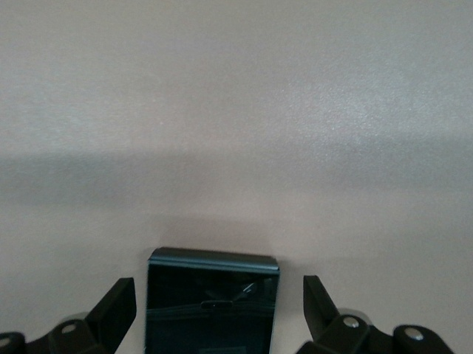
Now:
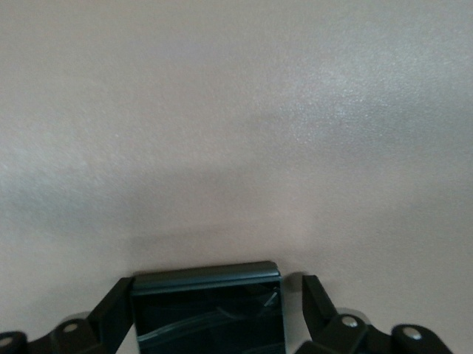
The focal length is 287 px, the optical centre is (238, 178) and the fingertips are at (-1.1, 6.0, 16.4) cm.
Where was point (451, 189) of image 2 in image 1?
[437, 225]
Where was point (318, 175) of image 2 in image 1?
[327, 191]
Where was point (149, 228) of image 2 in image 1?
[172, 208]
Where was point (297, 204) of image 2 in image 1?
[304, 212]
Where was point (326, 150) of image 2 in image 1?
[338, 171]
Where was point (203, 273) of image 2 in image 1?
[213, 256]
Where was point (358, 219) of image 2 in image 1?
[353, 235]
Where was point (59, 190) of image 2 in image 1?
[100, 161]
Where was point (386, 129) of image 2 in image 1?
[392, 163]
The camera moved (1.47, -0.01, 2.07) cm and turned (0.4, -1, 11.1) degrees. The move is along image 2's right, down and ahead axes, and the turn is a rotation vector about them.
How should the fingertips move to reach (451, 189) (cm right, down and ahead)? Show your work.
Match in image 1: (437, 225)
Lens distortion: small
Corrected for the turn = (437, 225) rotated by (-0.4, 1, -11.1) degrees = (450, 187)
Disparity in y = 187 - 189 = -2 px, too small to triangulate
Depth by eye ~ 14.8 cm
Right of the camera ~ 11.2 cm
Down from the camera ~ 0.6 cm
From the fingertips = (right, down, depth) - fingertips = (11.2, 0.6, 14.8) - (-1.1, 6.0, 16.4) = (12.3, -5.4, -1.6) cm
Is that point where the fingertips would close? no
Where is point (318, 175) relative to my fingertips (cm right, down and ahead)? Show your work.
Match in image 1: (327, 191)
Lens distortion: small
Corrected for the turn = (327, 191) rotated by (-0.4, 1, -11.1) degrees = (334, 175)
Disparity in x = 334 - 318 = 16 px
Pixels from centre = 334 - 238 = 96 px
Depth = (focal length * move right - pixels from centre * move ahead) / disparity = (287 * 1.47 - 96 * 2.07) / 16 = (421.89 - 198.72) / 16 = 223.17 / 16 = 13.9 cm
Right of the camera = (x - centre x) * depth / focal length = (318 - 238) * 13.9 / 287 = 3.9 cm
Down from the camera = (y - centre y) * depth / focal length = (175 - 178) * 13.9 / 287 = -0.1 cm
From the fingertips = (right, down, depth) - fingertips = (3.9, -0.1, 13.9) - (-1.1, 6.0, 16.4) = (5.0, -6.1, -2.5) cm
Is that point where the fingertips would close? no
